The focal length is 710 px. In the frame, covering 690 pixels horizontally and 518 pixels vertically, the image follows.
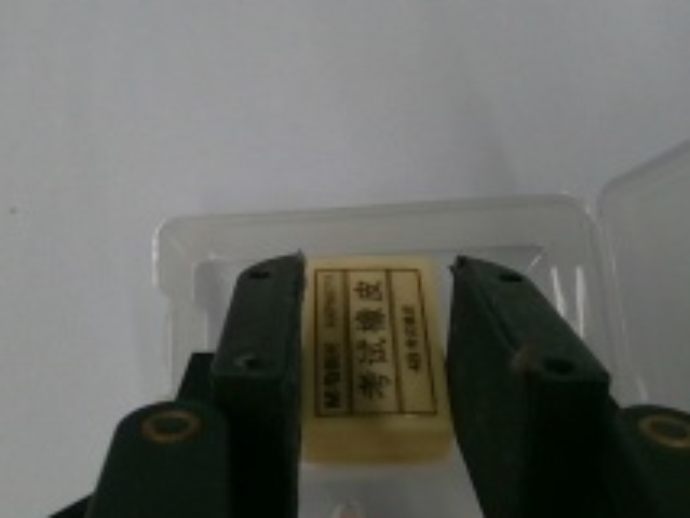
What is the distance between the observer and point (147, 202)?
142mm

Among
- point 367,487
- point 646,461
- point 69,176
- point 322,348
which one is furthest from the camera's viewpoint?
point 69,176

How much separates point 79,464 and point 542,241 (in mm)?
97

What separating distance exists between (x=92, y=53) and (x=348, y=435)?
10.8 centimetres

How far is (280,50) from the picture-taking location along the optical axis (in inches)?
6.01

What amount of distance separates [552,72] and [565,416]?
10.0 centimetres

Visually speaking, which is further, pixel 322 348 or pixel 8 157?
pixel 8 157

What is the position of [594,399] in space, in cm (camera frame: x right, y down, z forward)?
(2.4, 1.4, 6.9)

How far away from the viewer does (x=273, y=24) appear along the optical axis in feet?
0.508

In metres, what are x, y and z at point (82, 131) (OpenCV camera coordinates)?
(-0.056, -0.027, 0.147)

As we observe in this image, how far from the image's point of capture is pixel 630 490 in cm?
6.3

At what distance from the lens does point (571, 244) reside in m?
0.138

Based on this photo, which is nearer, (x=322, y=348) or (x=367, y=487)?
(x=322, y=348)

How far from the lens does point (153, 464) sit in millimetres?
61

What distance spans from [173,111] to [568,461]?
0.110 m

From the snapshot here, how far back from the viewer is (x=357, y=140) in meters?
0.146

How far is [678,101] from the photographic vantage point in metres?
0.147
